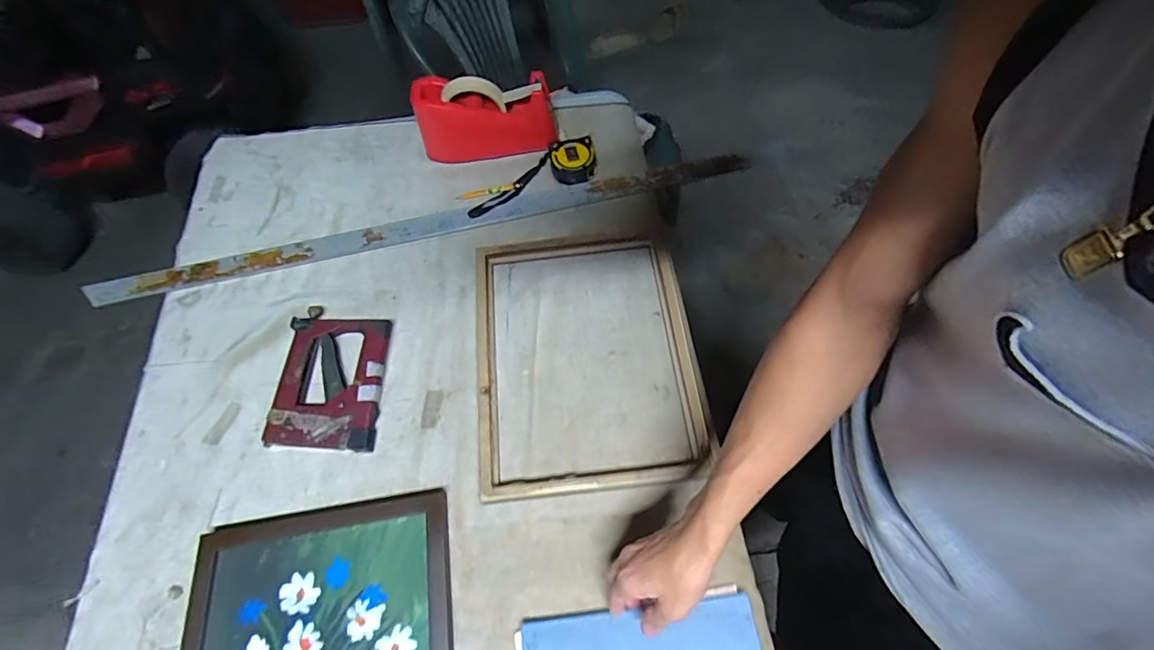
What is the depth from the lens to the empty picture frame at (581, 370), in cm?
62.4
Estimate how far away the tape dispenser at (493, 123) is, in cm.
75.7
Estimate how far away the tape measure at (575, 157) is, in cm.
75.3
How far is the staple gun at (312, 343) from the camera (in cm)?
61.9
